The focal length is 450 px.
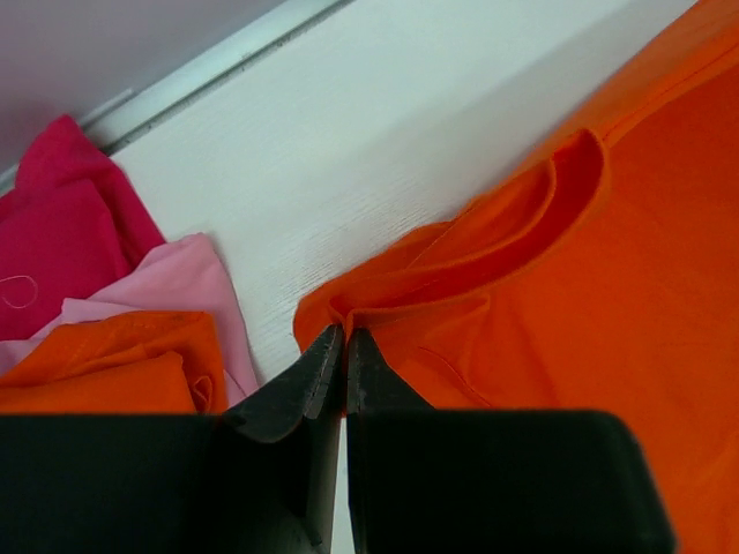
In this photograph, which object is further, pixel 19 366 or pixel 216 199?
pixel 216 199

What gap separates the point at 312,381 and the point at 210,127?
0.294 m

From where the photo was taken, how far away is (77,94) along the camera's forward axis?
0.298 m

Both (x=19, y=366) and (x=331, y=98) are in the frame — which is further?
(x=331, y=98)

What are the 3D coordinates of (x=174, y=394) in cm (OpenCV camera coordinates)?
(-10.9, 6.3, 25.6)

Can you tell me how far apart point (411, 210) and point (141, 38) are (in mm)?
211

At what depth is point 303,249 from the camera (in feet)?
1.100

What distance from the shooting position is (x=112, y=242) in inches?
12.03

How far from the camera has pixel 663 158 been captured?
329mm

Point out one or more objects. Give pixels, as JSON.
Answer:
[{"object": "collar", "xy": [543, 219]}]

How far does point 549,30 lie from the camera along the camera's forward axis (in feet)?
1.079

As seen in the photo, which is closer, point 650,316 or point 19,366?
point 19,366

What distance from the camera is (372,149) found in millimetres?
333

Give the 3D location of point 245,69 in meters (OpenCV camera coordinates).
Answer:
(-0.089, -0.160, 0.335)

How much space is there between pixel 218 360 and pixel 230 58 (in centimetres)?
22.1

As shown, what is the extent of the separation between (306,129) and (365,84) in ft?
0.179

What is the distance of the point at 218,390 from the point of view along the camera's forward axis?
29.1 cm

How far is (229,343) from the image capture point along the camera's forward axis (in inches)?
12.60
